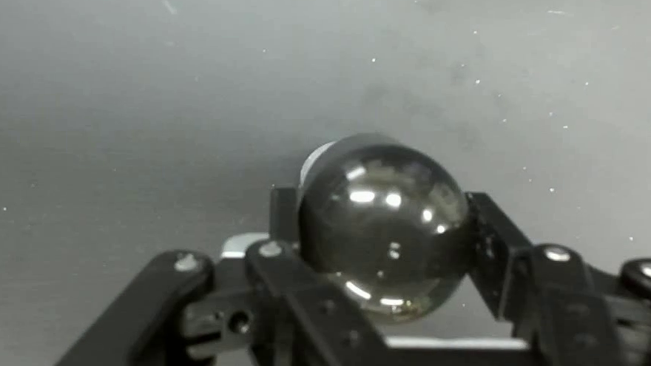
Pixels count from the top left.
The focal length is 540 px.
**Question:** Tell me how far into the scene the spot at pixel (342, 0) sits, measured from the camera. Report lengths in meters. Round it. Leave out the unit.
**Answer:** 0.33

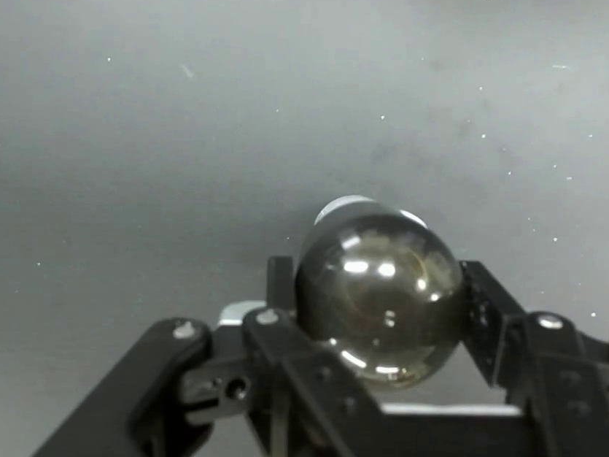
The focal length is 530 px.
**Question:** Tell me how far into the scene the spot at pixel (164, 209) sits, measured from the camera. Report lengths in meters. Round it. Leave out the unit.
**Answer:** 0.36

